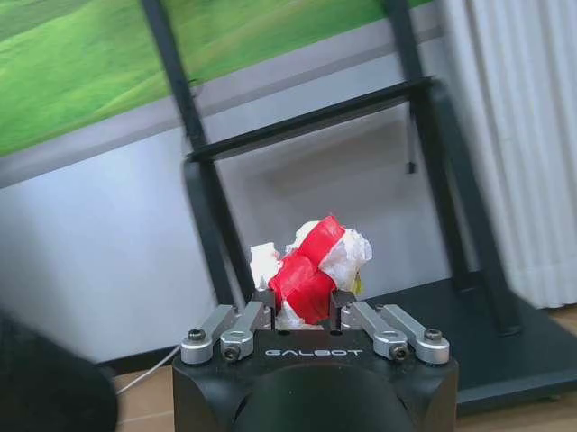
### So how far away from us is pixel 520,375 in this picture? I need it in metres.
0.561 metres, roughly.

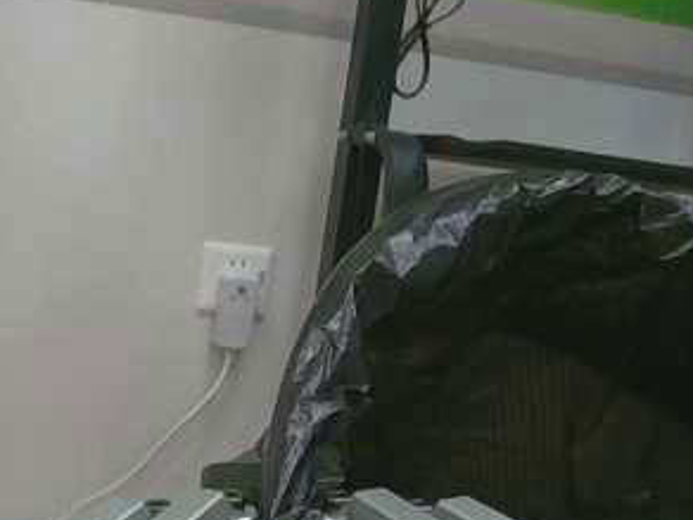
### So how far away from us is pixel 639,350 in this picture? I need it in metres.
0.298 metres, roughly.

